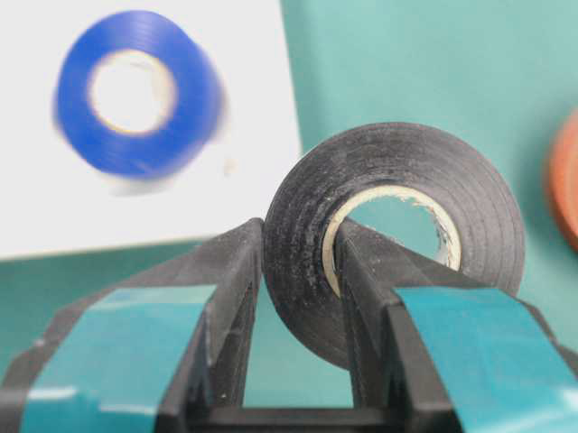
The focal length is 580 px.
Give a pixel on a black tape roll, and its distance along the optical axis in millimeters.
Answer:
(397,172), 140 millimeters

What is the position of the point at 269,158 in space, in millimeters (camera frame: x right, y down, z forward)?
(-4, -21, 224)

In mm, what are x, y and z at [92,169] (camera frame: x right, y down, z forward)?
(-90, -21, 274)

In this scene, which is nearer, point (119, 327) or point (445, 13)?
point (119, 327)

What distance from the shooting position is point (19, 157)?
27.1 centimetres

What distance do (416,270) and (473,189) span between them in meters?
0.04

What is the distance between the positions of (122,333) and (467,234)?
0.09 meters

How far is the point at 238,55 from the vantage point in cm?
26.7

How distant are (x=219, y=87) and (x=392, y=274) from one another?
0.18 m

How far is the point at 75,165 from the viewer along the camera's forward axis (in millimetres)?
275

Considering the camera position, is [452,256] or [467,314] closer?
[467,314]

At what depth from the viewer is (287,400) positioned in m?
0.26

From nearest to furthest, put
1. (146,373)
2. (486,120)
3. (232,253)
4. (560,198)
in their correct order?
(146,373) < (232,253) < (560,198) < (486,120)

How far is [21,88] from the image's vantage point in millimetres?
269

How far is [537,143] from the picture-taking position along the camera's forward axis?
248 millimetres

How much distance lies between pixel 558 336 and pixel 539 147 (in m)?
0.08

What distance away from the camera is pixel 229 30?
0.880 feet

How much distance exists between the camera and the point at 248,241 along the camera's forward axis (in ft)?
0.45
